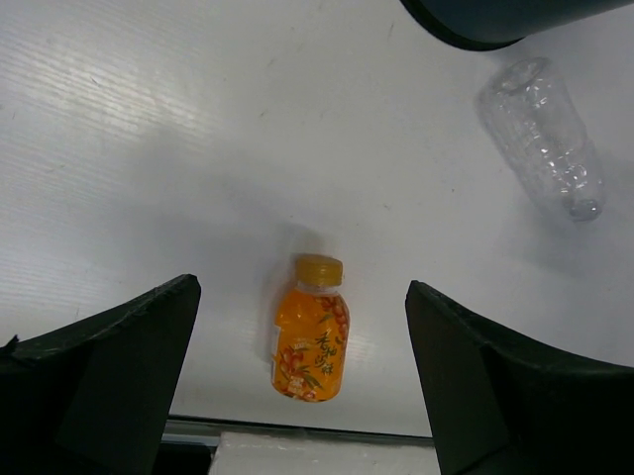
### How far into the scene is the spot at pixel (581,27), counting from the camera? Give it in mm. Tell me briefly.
From where the picture was taken, the spot at pixel (581,27) is about 400 mm away.

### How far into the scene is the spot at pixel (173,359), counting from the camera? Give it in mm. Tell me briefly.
From where the picture was taken, the spot at pixel (173,359) is about 127 mm away.

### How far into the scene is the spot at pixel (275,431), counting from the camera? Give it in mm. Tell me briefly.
From where the picture was taken, the spot at pixel (275,431) is about 386 mm away.

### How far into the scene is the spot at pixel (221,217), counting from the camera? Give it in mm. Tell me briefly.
From where the picture was taken, the spot at pixel (221,217) is about 315 mm away.

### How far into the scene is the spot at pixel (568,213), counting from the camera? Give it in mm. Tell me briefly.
From where the picture was taken, the spot at pixel (568,213) is about 429 mm away.

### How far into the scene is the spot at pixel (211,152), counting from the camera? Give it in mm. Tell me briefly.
From where the picture was taken, the spot at pixel (211,152) is about 300 mm away.

